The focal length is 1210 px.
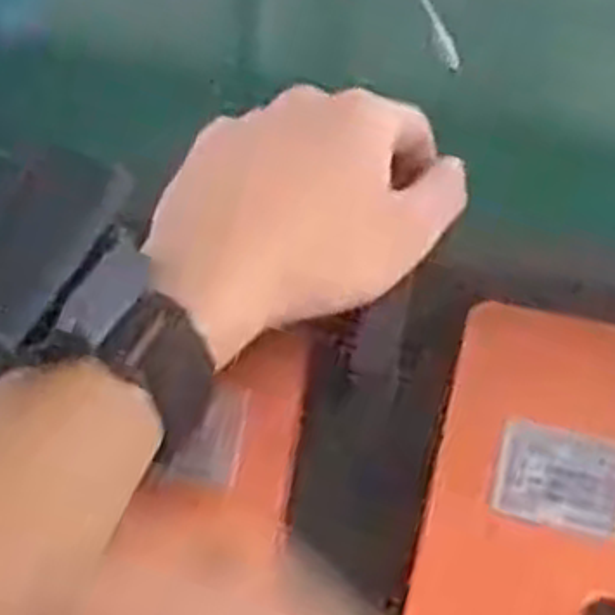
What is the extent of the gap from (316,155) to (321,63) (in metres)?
1.197

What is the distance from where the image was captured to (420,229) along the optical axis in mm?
415

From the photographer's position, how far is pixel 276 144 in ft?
1.323

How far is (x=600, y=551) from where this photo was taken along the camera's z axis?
1.216ft

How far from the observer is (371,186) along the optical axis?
0.409 metres

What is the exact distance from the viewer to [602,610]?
13.98 inches

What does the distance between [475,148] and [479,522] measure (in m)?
0.412

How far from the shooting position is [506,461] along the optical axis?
388mm

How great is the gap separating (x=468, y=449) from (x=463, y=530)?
28 millimetres

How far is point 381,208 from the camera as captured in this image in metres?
0.410

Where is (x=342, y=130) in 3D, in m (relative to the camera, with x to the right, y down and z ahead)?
(0.012, -0.060, 0.407)

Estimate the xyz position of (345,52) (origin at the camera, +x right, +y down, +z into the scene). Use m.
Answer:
(0.049, -0.332, 1.546)

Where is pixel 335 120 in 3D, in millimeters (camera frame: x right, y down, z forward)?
(9, -64, 407)

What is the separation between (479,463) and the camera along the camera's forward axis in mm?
387

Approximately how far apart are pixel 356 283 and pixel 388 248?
18 millimetres

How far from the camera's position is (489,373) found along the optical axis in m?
0.406
